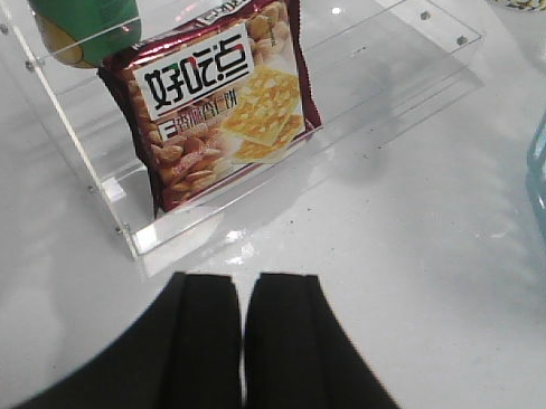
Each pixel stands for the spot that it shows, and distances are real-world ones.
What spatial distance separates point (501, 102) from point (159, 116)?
0.997 feet

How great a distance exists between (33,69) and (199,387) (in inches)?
11.89

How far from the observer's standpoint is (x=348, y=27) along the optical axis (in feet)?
1.760

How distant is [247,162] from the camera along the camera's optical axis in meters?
0.407

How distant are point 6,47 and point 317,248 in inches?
14.24

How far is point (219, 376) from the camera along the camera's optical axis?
81 mm

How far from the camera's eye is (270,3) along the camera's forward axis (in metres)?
0.355

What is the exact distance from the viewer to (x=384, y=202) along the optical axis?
420mm

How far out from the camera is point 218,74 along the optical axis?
0.352 meters

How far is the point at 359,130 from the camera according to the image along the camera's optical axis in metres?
0.462

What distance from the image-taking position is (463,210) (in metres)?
0.418

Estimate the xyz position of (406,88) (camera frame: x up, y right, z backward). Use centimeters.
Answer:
(10.3, 11.8, -49.0)

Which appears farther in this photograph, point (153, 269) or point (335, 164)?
point (335, 164)

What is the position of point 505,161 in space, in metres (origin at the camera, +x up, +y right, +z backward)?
(0.034, 0.183, -0.446)

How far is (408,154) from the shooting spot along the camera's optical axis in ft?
1.469

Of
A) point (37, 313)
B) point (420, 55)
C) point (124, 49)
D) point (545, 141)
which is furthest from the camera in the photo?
point (420, 55)

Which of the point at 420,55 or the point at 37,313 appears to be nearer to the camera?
the point at 37,313

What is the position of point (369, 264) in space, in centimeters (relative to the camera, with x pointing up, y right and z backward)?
(-4.2, 6.8, -39.1)

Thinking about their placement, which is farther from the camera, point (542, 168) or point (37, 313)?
point (542, 168)

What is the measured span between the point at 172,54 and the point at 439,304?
0.237 m

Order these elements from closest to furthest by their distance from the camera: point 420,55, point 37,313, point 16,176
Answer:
point 37,313
point 16,176
point 420,55

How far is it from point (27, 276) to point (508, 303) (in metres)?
0.328

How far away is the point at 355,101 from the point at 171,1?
22.3cm
